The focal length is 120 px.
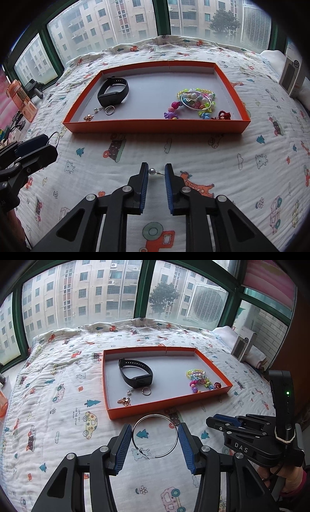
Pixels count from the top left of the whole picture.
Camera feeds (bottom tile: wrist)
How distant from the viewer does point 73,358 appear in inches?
10.90

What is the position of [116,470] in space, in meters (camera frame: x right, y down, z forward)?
(-0.026, 0.050, 0.064)

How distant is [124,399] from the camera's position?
0.216 metres

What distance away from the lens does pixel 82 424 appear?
171 mm

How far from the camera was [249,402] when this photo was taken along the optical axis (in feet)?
0.919

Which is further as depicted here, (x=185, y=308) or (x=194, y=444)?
(x=185, y=308)

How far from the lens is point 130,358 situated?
1.030 ft

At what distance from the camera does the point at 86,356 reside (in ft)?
0.961

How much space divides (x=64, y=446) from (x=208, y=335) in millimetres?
775

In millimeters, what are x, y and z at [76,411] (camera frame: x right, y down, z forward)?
(-145, 31, 183)

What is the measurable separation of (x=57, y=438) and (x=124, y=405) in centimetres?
14.1

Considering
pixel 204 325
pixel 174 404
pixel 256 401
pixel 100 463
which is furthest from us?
pixel 204 325

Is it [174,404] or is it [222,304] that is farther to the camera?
[222,304]

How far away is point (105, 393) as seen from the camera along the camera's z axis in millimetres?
193

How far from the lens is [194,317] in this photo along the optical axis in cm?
58.7

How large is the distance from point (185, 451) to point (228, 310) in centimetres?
93.3

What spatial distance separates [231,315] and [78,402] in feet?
3.242
